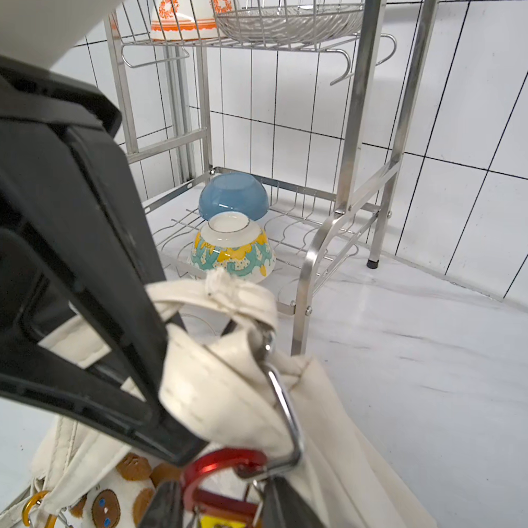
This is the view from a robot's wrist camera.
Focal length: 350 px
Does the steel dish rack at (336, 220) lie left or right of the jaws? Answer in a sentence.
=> It's right for the steel dish rack.
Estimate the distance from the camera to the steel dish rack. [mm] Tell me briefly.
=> 339 mm from the camera.
